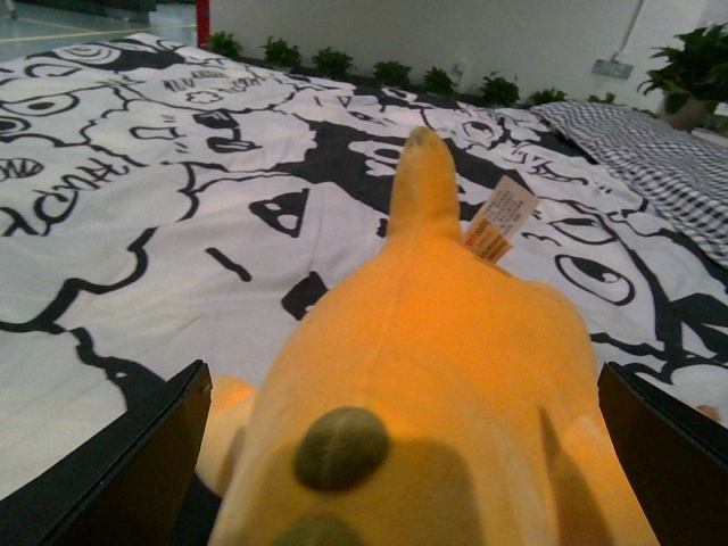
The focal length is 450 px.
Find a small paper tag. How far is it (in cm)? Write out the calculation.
Location: (499, 223)
Edges: (481, 208), (517, 232)
Span in the image = √((517 − 481)² + (232 − 208)²) = 43 px
True span ≈ 2.0 cm
Distance = focal length × true span ÷ span in the image = 450 × 2.0 ÷ 43 = 20.9 cm
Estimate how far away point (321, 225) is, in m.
0.44
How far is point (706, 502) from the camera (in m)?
0.07
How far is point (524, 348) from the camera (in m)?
0.15
